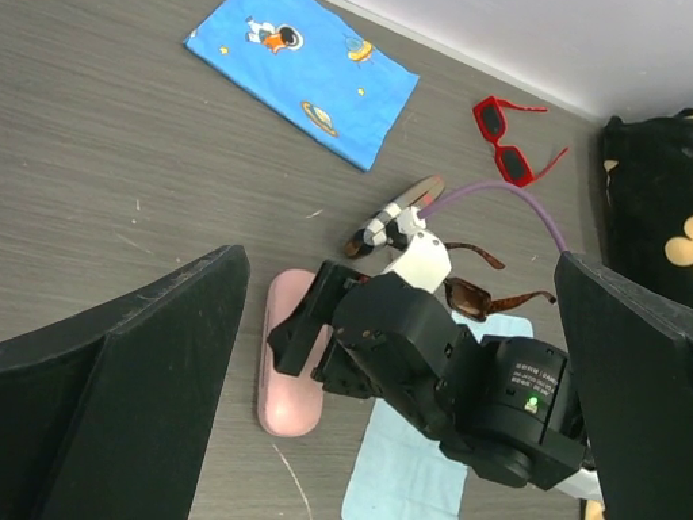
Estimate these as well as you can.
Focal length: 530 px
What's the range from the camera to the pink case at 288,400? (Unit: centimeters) Its depth is about 49.0 centimeters.
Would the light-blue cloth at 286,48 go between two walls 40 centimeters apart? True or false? true
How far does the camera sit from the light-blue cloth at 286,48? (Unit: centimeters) I'd estimate 67.8 centimeters.
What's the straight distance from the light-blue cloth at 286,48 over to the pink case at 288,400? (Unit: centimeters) I'd say 42.6 centimeters.
